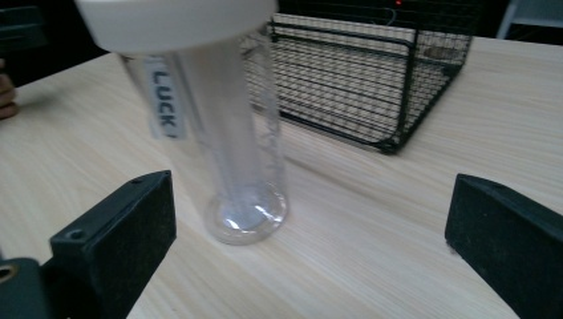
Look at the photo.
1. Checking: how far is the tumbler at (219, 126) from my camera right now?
Around 5.8 inches
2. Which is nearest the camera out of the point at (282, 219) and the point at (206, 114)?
The point at (206, 114)
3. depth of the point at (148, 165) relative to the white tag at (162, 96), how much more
Around 6.3 inches
